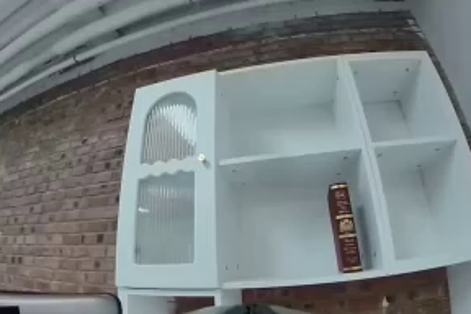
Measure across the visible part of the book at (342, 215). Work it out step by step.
Real size ≈ 22.1 cm
Opposite edges: (338, 183), (351, 272)
Size in the image = √((351 - 338)² + (272 - 183)²) = 90 px
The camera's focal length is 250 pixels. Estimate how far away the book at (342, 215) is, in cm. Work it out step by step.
Distance = focal length · real size / size in the image = 250 · 22.1 / 90 = 61.4 cm
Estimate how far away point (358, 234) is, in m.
0.711
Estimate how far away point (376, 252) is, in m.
0.560
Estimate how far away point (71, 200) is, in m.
1.100
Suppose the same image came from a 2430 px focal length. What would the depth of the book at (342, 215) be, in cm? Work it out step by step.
Distance = focal length · real size / size in the image = 2430 · 22.1 / 90 = 596.7 cm
